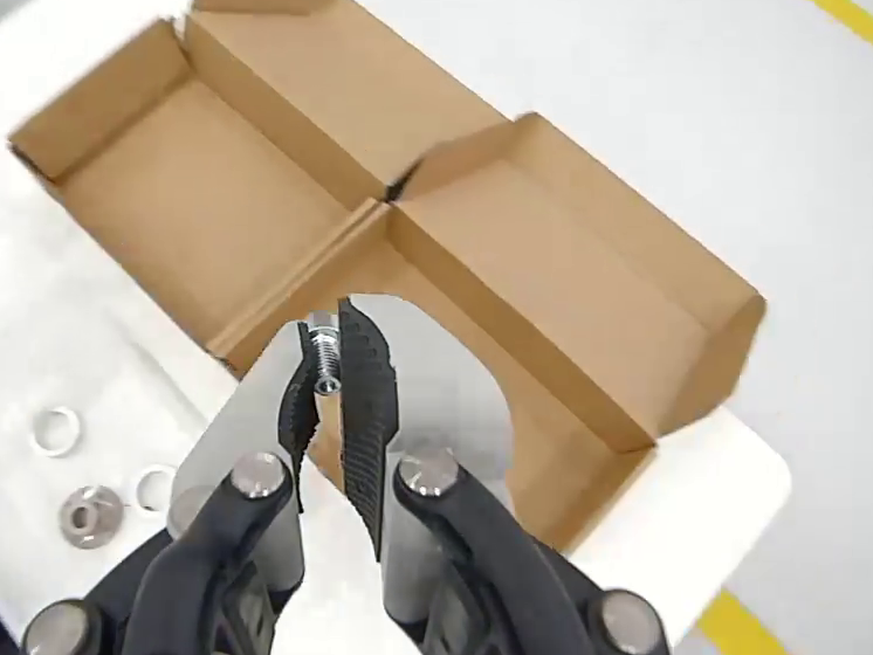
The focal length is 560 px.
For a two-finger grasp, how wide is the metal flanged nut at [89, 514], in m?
0.05 m.
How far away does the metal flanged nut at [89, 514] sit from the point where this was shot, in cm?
50 cm.
